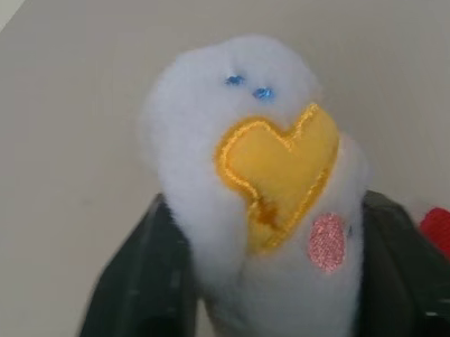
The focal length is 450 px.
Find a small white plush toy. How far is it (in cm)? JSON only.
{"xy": [263, 180], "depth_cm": 7.5}
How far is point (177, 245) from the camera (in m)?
0.073
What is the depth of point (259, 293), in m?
0.075
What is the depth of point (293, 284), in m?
0.074
